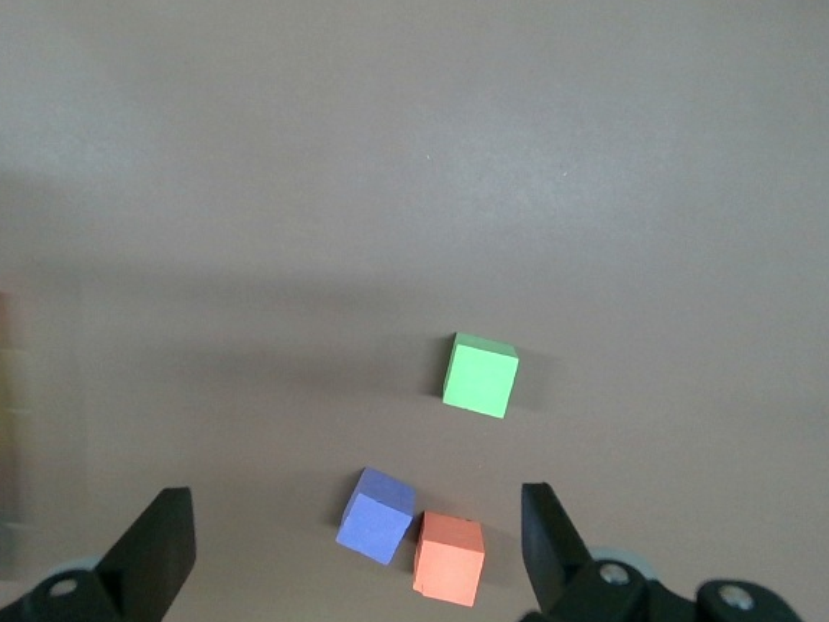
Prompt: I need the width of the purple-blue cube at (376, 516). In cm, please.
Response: approximately 6.7 centimeters

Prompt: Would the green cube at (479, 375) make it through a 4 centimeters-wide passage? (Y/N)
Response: N

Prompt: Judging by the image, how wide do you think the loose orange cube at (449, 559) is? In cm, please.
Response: approximately 6.7 centimeters

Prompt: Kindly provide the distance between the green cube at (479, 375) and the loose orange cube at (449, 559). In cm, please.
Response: approximately 19.1 centimeters

